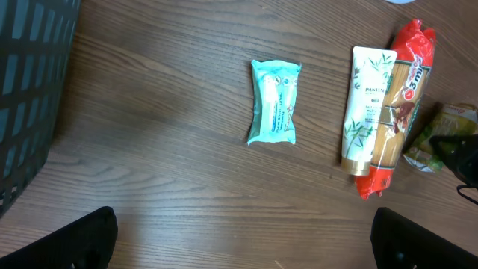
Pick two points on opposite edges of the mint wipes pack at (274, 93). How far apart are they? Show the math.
Real span ≈ 12.2 cm
Endpoints: (272, 142), (276, 60)
Span in pixels = √((276 − 272)² + (142 − 60)²) = 82 px
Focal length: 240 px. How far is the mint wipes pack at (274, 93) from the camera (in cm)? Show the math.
Depth = focal length × real span ÷ span in pixels = 240 × 12.2 ÷ 82 = 35.7 cm
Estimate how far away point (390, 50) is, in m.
0.389
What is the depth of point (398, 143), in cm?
41.9
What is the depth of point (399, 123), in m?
0.413
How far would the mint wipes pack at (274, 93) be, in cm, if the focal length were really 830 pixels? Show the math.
Depth = focal length × real span ÷ span in pixels = 830 × 12.2 ÷ 82 = 123.5 cm
